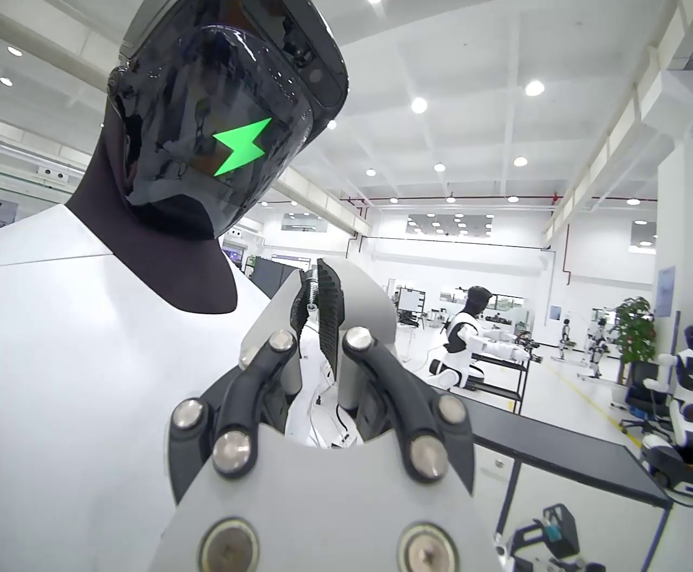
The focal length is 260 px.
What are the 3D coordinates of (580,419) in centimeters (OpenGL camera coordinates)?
(329.2, -191.2, -319.9)

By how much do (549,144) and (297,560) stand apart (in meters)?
6.699

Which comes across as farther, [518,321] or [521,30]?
[518,321]

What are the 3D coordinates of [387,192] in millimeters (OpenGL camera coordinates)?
(1554, 2503, -7806)

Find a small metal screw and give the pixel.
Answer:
(309, 295)

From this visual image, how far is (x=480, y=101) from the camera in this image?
13.519 feet

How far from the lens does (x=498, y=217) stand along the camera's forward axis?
7.037 m

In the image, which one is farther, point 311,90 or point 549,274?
point 549,274

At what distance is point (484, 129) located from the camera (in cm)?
469.1

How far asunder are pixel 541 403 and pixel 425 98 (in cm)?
518.2

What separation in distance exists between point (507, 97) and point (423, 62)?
1499 millimetres

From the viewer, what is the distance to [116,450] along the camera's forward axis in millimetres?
131

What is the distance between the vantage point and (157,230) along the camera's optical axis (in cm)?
23.0

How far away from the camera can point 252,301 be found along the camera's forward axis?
0.270 metres

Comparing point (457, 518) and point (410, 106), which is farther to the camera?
point (410, 106)

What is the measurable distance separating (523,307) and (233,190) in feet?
25.715

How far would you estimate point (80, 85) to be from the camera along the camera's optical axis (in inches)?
153.11

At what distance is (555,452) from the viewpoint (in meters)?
0.735
